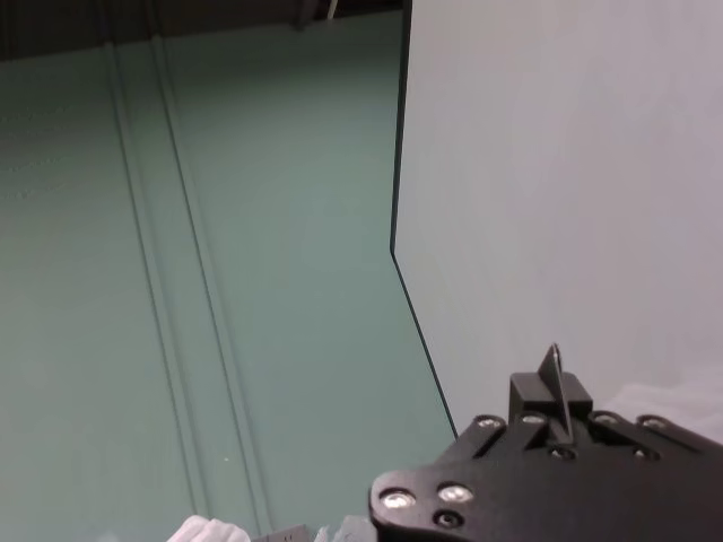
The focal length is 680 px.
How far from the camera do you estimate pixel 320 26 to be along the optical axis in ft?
6.256

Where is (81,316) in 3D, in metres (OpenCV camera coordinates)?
(-0.632, 0.080, 1.501)

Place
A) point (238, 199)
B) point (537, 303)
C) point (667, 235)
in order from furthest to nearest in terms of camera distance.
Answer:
point (238, 199) → point (537, 303) → point (667, 235)

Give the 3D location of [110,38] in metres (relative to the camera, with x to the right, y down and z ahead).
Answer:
(-0.687, -0.632, 1.809)

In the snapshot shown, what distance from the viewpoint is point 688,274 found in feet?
0.887

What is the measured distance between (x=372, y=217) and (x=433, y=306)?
940 mm

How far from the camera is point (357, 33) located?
6.266 ft

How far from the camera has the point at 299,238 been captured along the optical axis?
5.364 feet

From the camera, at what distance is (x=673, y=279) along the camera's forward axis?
28.1cm

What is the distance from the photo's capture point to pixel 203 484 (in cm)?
138.7

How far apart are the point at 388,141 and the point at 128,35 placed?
74.4 centimetres

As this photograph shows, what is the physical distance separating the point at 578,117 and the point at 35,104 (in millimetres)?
1708

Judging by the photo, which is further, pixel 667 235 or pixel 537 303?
pixel 537 303

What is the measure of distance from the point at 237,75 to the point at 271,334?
0.731 meters

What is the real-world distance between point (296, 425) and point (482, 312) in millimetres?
966

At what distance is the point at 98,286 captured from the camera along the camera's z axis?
5.031 ft

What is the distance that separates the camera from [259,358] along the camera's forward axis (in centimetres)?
150.6

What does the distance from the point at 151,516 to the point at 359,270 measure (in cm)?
68.6

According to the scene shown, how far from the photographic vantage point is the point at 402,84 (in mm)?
628

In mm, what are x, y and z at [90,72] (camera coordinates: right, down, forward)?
(-719, -530, 1766)

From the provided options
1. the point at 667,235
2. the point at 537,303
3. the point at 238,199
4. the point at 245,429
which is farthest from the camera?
the point at 238,199

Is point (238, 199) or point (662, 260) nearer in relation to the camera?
point (662, 260)

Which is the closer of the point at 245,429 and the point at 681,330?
the point at 681,330
